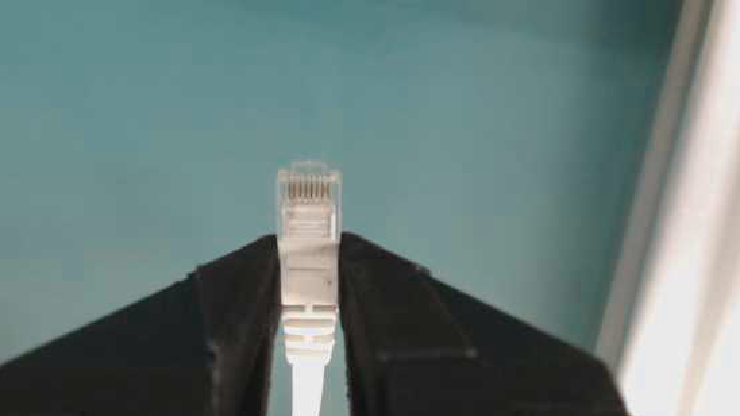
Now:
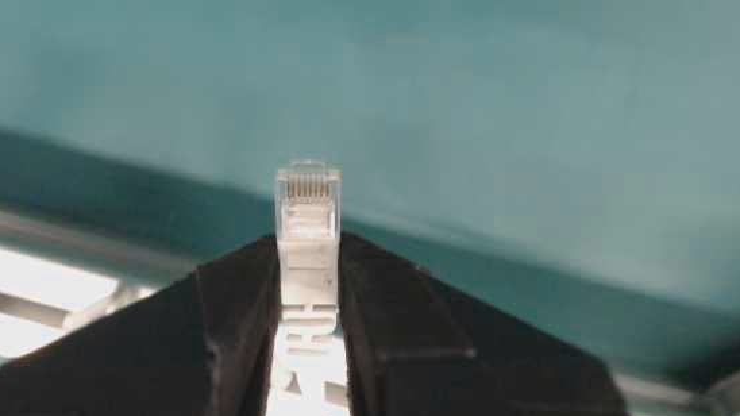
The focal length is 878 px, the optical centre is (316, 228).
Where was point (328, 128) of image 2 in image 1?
hidden
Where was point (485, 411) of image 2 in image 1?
on the gripper
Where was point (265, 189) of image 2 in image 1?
hidden
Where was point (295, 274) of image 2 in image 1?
moved
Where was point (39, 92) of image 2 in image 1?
out of view
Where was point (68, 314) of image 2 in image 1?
out of view
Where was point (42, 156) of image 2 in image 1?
out of view
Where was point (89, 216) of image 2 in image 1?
out of view
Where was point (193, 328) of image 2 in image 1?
on the gripper
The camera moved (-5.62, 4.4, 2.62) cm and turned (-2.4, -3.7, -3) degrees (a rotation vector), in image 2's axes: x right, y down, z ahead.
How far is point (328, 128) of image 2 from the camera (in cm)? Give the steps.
Match in image 1: hidden, so can't triangulate
Depth by eye: about 22.9 cm
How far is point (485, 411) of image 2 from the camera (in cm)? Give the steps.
Match in image 1: it moves with the camera, so can't triangulate
Depth by eye: about 8.1 cm
